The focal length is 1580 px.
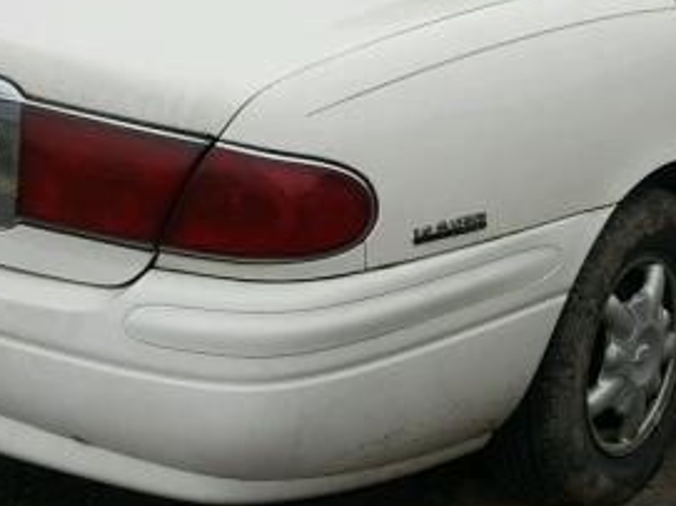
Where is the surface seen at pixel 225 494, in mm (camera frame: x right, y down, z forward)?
(-184, 395, 2615)

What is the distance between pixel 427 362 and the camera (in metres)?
2.69

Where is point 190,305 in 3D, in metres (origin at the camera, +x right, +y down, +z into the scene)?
(-0.23, 0.08, 2.52)

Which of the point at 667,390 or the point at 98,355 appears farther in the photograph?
the point at 667,390

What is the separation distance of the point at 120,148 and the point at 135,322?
0.92ft

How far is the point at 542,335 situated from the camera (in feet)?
9.62

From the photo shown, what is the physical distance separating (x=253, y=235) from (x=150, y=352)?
0.82 feet

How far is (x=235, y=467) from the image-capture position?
8.41 ft

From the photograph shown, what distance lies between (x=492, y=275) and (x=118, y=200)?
67 centimetres

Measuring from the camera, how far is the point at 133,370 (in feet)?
8.33

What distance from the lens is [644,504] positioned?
11.3 ft

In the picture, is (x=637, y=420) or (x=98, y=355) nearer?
(x=98, y=355)

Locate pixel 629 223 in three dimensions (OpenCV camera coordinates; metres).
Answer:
(0.58, -0.06, 3.12)

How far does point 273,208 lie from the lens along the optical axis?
2.48 m

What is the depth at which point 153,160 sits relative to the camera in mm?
2519

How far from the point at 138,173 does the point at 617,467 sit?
1.34 m

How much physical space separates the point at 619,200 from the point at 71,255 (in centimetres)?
107

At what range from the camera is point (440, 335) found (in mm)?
2700

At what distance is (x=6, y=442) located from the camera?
272 centimetres

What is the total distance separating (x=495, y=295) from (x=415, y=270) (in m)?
0.22
